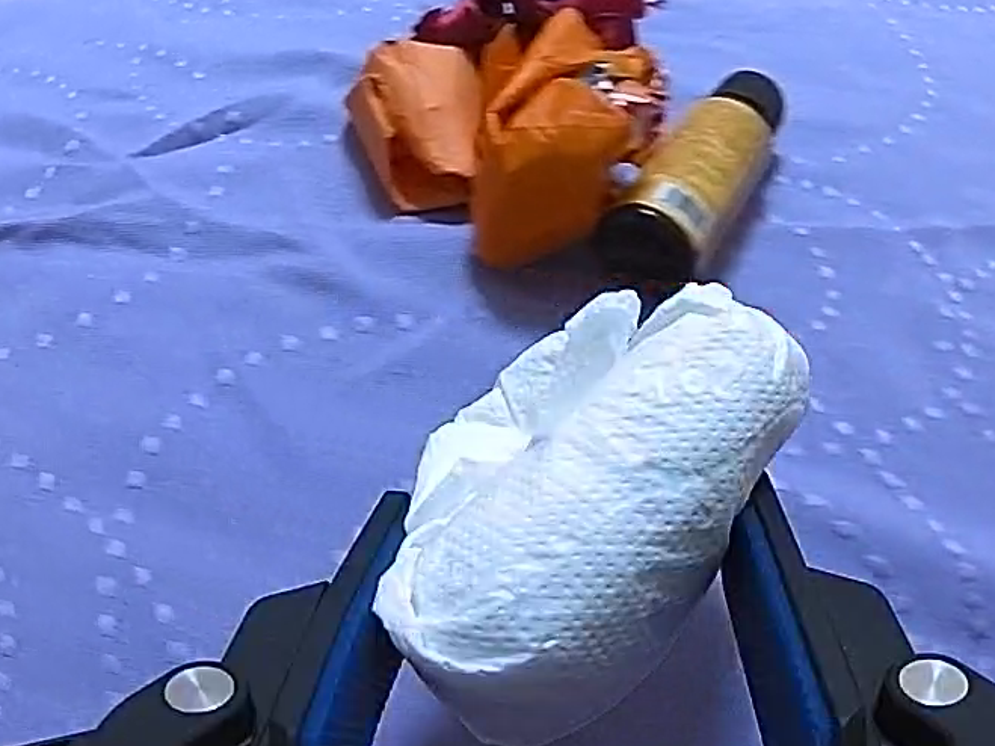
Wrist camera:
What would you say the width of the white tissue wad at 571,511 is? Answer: roughly 3.7 cm
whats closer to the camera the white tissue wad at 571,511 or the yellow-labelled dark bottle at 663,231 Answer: the white tissue wad
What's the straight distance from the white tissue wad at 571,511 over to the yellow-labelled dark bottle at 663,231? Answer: roughly 9.7 cm
